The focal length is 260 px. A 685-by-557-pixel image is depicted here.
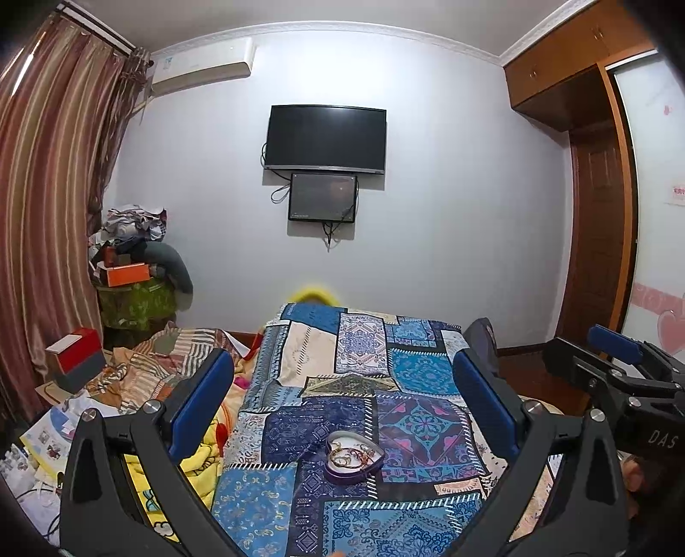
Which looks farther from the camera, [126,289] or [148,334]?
[148,334]

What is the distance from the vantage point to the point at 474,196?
1590mm

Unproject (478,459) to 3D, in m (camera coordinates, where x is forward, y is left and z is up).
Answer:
(0.354, -0.252, -0.343)

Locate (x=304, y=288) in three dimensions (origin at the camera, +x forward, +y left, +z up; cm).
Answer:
(166.8, 25.0, -8.2)

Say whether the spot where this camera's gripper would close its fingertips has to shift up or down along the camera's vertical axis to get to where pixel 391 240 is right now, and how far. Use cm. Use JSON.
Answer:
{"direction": "up", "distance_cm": 26.1}

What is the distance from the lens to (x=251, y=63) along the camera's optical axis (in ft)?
4.307

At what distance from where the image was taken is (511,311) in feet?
5.822

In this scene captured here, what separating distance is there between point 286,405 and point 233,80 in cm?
198.9

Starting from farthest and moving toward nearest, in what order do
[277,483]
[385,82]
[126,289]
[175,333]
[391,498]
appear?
[385,82]
[126,289]
[175,333]
[277,483]
[391,498]

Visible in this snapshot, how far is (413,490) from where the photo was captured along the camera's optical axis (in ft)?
0.969

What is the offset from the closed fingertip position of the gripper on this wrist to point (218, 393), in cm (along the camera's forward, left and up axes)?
(-3.2, 5.5, -1.7)

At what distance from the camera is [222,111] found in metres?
1.411

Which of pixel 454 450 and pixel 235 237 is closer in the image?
pixel 454 450

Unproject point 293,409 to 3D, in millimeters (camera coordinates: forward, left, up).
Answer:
(468, 99, -265)

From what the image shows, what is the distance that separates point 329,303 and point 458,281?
35.12 inches

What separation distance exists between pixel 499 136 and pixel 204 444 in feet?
7.510

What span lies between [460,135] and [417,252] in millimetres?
897

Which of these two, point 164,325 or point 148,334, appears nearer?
point 148,334

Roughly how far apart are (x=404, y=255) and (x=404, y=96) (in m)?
1.098

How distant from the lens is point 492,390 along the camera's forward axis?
0.270 ft

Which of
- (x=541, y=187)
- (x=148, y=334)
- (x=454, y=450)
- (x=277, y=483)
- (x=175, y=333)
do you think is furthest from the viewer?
(x=541, y=187)

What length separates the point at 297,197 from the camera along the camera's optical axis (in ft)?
4.874

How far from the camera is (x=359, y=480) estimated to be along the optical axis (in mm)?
312

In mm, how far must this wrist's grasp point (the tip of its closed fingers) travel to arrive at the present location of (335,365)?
681

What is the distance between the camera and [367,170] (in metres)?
1.478

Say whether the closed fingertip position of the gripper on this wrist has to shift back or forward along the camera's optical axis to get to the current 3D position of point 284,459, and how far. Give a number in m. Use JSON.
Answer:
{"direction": "forward", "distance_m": 0.231}

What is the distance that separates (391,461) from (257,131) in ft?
5.848
